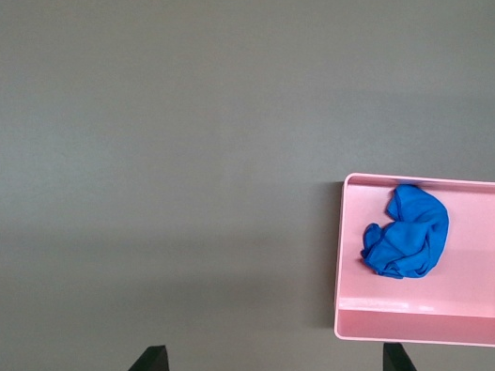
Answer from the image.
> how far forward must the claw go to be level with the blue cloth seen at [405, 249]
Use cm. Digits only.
41.0
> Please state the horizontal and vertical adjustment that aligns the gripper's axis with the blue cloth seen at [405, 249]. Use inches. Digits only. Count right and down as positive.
[7.2, 1.5]
